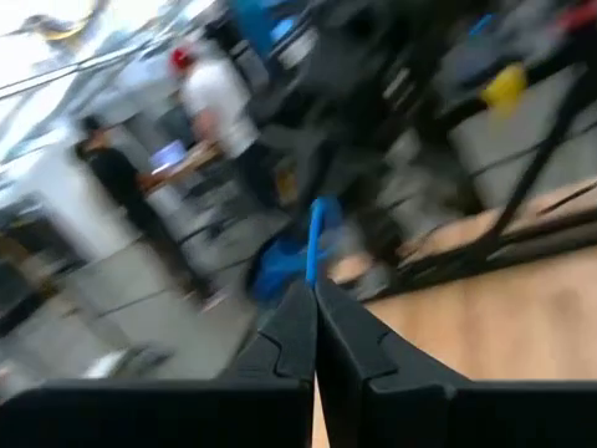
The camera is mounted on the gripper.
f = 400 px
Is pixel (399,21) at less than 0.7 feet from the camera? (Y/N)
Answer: N
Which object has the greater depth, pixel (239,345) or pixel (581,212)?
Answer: pixel (239,345)
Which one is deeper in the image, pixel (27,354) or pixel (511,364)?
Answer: pixel (27,354)
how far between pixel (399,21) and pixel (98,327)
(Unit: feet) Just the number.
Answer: 11.4
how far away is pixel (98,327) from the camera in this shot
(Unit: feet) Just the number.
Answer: 10.3
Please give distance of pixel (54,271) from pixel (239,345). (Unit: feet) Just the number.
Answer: 4.4
